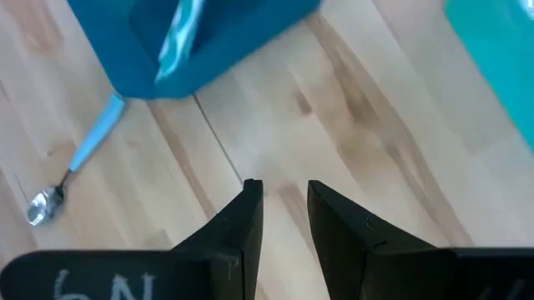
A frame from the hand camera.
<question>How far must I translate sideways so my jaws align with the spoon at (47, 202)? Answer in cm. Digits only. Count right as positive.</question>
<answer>-22.6</answer>
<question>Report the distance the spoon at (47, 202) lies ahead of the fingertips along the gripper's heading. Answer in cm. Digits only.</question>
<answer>13.3</answer>
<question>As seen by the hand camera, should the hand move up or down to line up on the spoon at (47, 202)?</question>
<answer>down</answer>
